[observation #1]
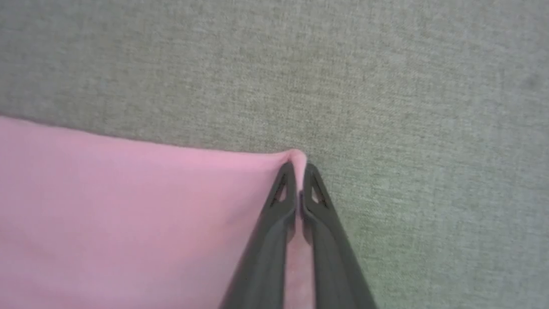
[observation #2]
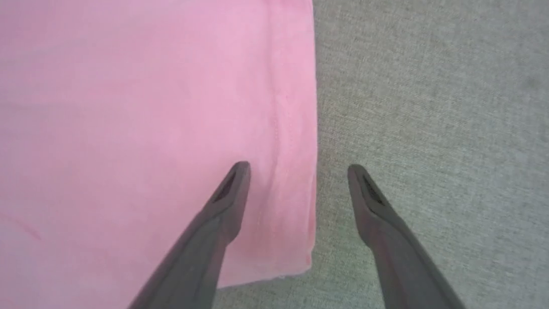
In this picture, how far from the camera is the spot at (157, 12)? 121 millimetres
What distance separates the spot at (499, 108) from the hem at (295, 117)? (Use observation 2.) 103 millimetres
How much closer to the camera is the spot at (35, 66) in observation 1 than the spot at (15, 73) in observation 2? 22 millimetres
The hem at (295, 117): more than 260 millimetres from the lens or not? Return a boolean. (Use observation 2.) False
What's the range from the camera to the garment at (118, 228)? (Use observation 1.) 99 millimetres
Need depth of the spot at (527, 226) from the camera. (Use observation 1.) 98 millimetres
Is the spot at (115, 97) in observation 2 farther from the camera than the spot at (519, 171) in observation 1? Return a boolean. True
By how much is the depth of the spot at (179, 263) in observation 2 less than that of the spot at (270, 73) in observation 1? 33 millimetres
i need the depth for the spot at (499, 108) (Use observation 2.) 115 millimetres
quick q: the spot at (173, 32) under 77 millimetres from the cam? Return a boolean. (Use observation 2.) False
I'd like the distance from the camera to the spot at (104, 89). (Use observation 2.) 120 millimetres
